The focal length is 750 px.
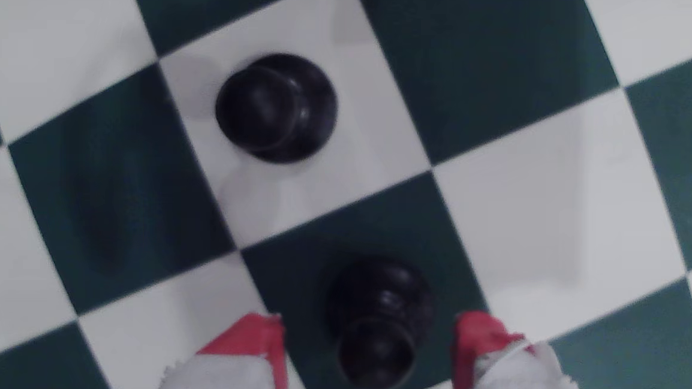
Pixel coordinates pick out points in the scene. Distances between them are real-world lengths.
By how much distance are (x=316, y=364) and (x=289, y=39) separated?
0.06 m

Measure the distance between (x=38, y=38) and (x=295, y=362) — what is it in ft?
0.26

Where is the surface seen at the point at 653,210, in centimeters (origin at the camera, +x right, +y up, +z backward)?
(5.6, -0.3, -12.5)

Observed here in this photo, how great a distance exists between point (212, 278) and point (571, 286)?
0.07m

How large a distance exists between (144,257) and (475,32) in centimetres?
7.2

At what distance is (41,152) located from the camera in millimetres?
132

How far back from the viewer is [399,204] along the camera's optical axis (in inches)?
5.05

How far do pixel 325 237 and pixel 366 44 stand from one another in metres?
0.03

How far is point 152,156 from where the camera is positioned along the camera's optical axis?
0.13 m

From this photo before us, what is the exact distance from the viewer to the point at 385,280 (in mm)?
122

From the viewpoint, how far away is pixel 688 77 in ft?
0.40

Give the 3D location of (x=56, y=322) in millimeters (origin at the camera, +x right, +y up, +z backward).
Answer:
(-58, -26, -135)

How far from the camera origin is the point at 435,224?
5.05 inches

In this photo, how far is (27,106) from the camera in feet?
0.43

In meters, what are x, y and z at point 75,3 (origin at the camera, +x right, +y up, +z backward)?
(-0.052, 0.036, -0.128)

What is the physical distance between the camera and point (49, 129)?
13.1cm

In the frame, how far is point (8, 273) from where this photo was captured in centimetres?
13.5

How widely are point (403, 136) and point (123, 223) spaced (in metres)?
0.05
